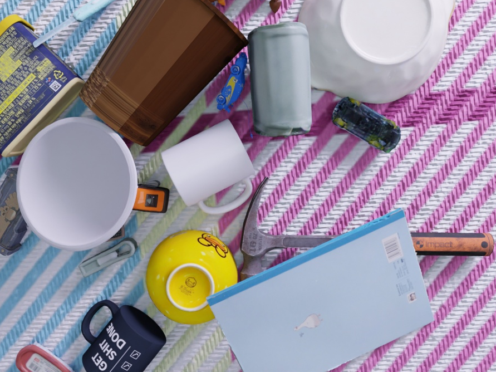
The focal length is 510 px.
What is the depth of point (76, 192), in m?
0.56
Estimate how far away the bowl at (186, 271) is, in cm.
62.7
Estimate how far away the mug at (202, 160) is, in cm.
62.5
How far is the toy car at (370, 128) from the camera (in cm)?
63.8
